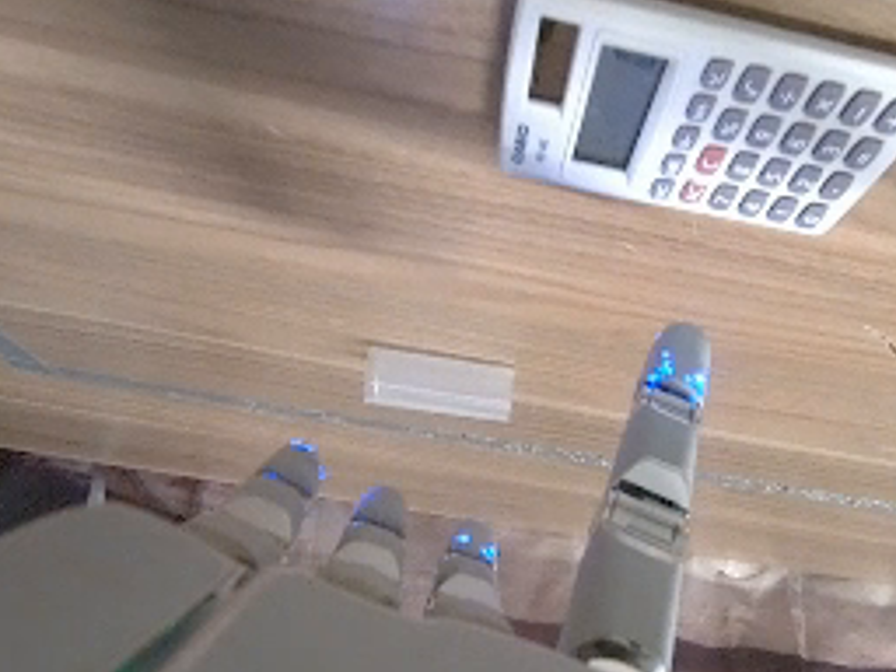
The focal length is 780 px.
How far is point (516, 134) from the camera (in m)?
0.174
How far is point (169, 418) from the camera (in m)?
0.470
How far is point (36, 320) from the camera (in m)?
0.342
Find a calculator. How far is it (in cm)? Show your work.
Location: (687, 110)
Edges: (508, 68), (893, 159)
Span in pixels = √((893 − 508)² + (159 − 68)²) = 396 px
True span ≈ 8.3 cm
Depth = focal length × true span ÷ span in pixels = 780 × 8.3 ÷ 396 = 16.3 cm
